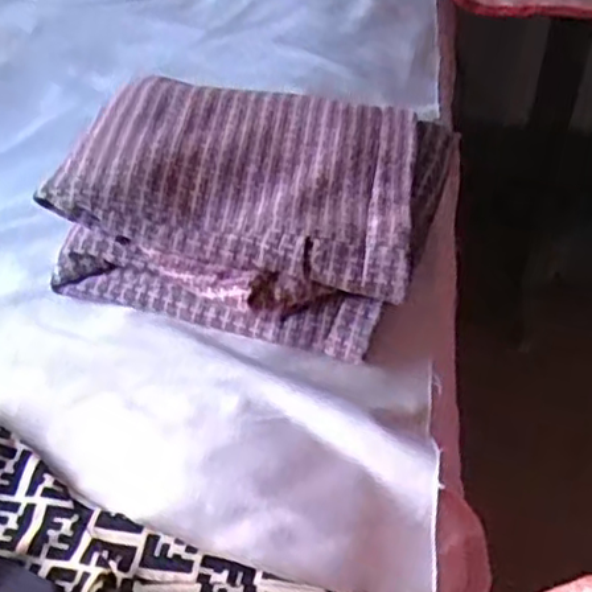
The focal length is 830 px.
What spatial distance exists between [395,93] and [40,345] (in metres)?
0.478

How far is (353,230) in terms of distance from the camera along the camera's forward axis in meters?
0.610

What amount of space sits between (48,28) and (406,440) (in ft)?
2.243

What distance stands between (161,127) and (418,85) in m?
0.353

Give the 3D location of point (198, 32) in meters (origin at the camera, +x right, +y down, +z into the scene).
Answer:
(-0.111, -0.300, 0.944)

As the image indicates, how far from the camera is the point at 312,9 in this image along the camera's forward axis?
0.953 m

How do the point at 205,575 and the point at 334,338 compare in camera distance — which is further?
the point at 334,338

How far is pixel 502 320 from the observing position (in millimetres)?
1783

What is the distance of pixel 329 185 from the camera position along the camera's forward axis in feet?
2.106

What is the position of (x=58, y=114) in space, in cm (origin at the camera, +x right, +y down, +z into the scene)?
(-24.7, -18.9, 85.7)

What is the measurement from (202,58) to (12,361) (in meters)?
0.437

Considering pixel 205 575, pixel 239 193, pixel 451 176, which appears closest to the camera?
pixel 205 575

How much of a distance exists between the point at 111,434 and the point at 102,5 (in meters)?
0.628

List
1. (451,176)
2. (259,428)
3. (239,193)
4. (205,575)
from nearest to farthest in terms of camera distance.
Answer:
(205,575) → (259,428) → (239,193) → (451,176)

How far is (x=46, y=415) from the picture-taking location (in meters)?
0.584

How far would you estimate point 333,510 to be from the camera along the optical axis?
53.7cm

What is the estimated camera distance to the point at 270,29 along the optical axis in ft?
3.018

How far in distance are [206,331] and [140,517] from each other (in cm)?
16.2

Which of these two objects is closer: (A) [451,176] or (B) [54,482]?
(B) [54,482]

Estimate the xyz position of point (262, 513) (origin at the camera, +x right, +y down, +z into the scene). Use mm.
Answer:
(-22, 140, 531)

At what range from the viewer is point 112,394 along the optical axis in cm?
59.2

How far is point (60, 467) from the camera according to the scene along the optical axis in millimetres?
556

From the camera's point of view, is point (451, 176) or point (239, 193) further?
point (451, 176)
